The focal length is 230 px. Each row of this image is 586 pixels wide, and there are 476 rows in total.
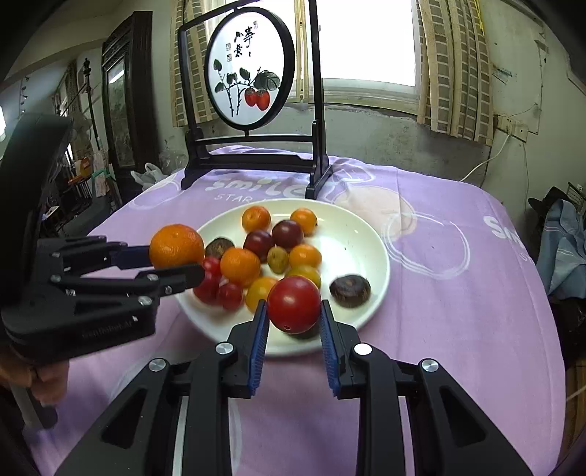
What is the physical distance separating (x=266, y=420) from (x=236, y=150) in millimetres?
680

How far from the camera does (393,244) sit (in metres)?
0.294

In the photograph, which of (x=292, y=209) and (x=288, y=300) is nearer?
(x=288, y=300)

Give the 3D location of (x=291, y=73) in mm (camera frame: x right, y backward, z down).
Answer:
(-5, -296, -296)

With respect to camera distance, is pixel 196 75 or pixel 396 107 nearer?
pixel 396 107

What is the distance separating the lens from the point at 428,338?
0.187 meters

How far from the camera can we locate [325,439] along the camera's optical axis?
5.19 inches

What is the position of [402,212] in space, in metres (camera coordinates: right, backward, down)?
(0.183, -0.348, -0.062)

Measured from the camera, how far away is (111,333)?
0.219 feet

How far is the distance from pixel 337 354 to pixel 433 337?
0.175 meters

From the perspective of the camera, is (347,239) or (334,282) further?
(347,239)

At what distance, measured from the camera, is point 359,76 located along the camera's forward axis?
0.784 metres

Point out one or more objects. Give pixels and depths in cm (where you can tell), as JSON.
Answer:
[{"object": "window", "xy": [366, 40]}, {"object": "plate", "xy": [377, 264], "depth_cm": 25.0}, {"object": "screen", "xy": [249, 69], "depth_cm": 33.9}, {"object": "purple cloth", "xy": [457, 293], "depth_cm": 21.9}]

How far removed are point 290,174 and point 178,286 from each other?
42.3cm

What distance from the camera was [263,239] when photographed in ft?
0.882

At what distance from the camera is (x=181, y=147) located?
51.17 inches

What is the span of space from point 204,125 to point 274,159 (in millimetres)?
1021

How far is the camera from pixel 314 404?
0.158m
